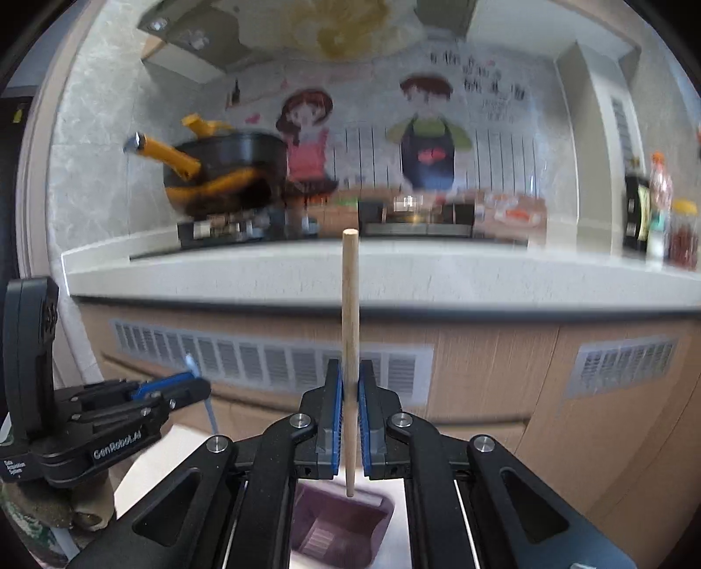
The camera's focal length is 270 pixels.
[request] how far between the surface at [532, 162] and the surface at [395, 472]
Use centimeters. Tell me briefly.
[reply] ~92.5 centimeters
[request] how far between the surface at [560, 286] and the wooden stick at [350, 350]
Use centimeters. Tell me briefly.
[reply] ~22.8 centimeters
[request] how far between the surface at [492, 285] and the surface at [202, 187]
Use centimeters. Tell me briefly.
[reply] ~51.9 centimeters
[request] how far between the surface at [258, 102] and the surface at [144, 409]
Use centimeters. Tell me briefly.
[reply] ~99.6 centimeters
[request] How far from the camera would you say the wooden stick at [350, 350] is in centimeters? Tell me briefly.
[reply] The wooden stick at [350, 350] sits about 10.6 centimeters away.
